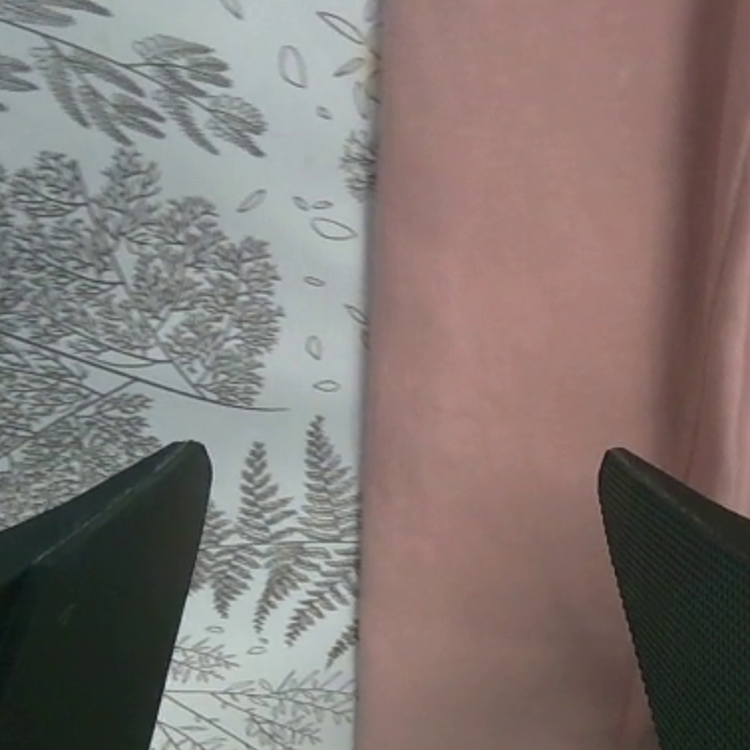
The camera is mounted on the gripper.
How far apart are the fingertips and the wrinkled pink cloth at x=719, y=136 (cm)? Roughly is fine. Approx. 13 centimetres
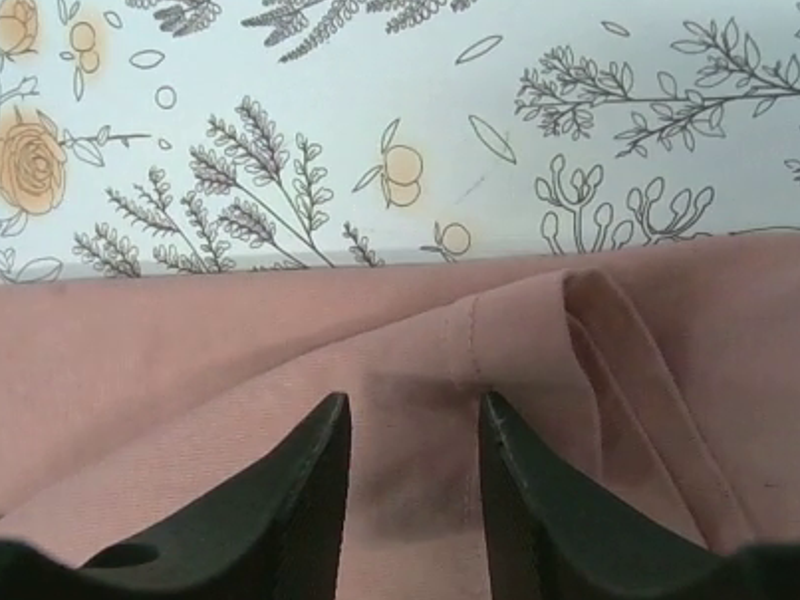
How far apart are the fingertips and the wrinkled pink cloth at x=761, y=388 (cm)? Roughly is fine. Approx. 7 centimetres
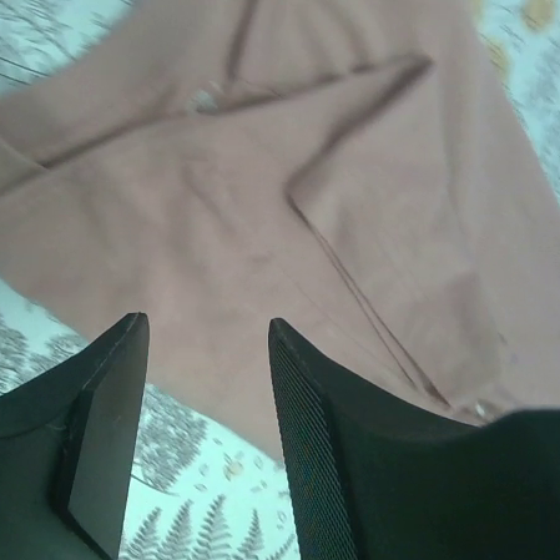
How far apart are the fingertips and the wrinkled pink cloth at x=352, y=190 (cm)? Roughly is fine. Approx. 12 centimetres
